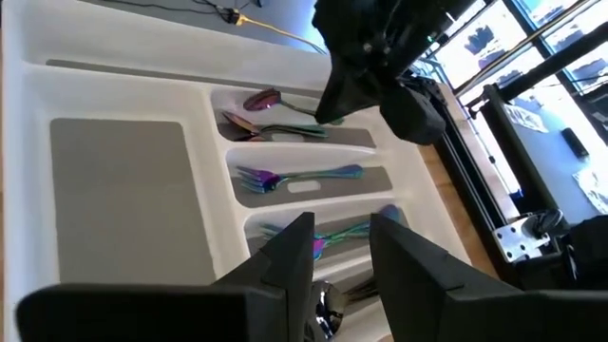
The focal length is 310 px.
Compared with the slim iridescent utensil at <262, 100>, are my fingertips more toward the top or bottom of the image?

bottom

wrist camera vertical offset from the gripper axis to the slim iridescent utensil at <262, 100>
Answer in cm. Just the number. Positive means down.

-1.8

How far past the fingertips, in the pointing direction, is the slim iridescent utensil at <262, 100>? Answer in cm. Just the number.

23.4

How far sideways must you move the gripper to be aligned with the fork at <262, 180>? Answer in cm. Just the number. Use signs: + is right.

-5.4

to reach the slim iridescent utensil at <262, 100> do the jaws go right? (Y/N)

N

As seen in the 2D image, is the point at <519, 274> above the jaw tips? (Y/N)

N

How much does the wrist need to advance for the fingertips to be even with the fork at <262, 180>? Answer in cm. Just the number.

18.4

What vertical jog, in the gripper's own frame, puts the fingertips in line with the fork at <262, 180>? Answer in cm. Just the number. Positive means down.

5.3

